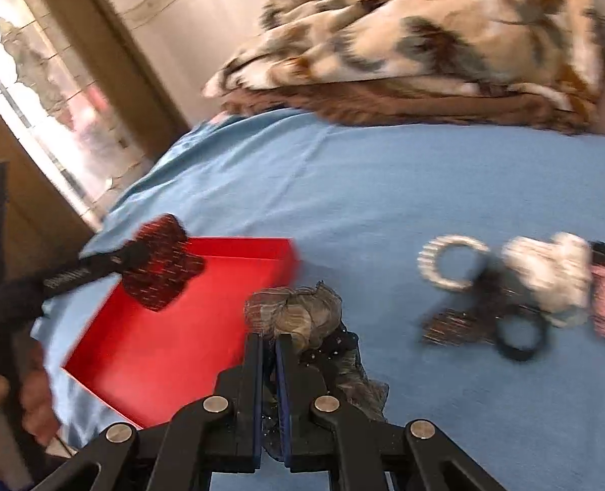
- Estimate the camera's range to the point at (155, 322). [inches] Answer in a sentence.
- The distance between the lens and the point at (155, 322) is 13.5 inches.
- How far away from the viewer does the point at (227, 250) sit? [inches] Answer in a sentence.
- The camera is separated from the point at (227, 250) by 15.0 inches.
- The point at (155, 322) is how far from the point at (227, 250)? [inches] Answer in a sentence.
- The actual distance between the point at (227, 250) and the point at (155, 322) is close to 5.1 inches.
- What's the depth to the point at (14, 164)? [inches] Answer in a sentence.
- The point at (14, 164) is at a depth of 25.1 inches.
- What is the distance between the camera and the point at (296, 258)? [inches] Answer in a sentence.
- Looking through the camera, the point at (296, 258) is about 13.6 inches away.
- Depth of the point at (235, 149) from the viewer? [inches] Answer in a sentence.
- The z-distance from the camera to the point at (235, 149) is 24.7 inches.
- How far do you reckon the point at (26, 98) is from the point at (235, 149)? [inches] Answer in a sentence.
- The distance separating the point at (26, 98) and the point at (235, 149) is roughly 31.6 inches.
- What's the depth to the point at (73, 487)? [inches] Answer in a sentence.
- In camera coordinates, the point at (73, 487) has a depth of 1.4 inches.
